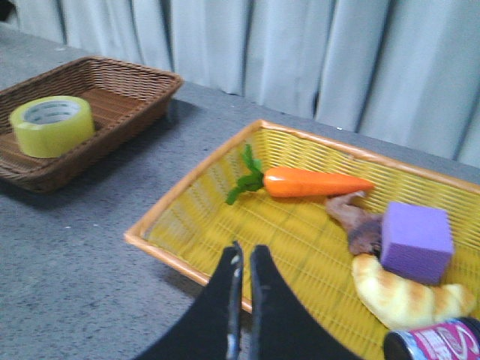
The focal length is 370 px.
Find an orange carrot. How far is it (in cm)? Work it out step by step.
Location: (282, 181)
Edges: (263, 181), (370, 181)
Apparent size = 370 - 263 = 107 px
Actual size ≈ 13.9 cm
Depth = focal length * actual size / apparent size = 370 * 13.9 / 107 = 48.1 cm
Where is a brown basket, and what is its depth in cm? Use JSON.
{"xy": [127, 94], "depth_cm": 71.8}
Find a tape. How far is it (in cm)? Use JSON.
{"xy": [70, 121], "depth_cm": 54.0}
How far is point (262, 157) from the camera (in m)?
0.547
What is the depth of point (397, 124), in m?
0.626
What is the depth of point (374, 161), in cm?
48.1
